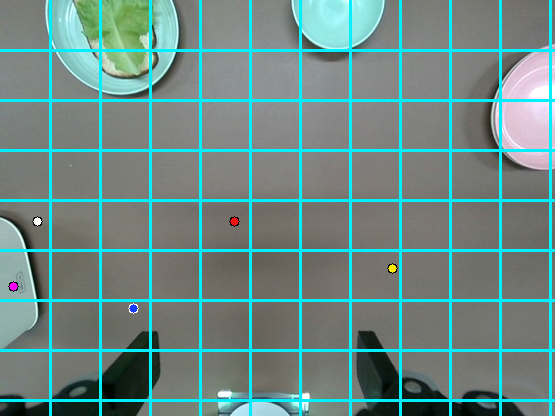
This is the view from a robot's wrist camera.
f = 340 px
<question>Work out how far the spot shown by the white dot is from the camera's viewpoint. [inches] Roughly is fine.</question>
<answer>24 inches</answer>
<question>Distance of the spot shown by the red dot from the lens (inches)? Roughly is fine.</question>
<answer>24 inches</answer>
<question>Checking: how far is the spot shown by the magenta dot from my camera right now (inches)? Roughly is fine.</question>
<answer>23 inches</answer>
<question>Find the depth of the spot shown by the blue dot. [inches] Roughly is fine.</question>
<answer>26 inches</answer>
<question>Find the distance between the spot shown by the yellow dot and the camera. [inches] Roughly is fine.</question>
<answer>25 inches</answer>
